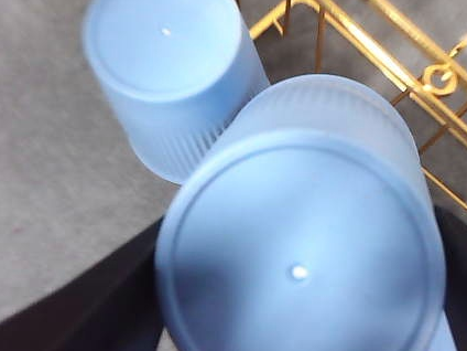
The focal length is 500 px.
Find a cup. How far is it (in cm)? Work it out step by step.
Position in the image: (173, 57)
Opposite edges: (108, 99), (246, 28)
Apparent size = √((246 - 108)² + (99 - 28)²) = 155 px
Physical size ≈ 5.8 cm
Distance = focal length × physical size / apparent size = 500 × 5.8 / 155 = 18.7 cm
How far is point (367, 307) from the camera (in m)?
0.094
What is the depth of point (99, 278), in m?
0.089
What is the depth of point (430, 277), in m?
0.093
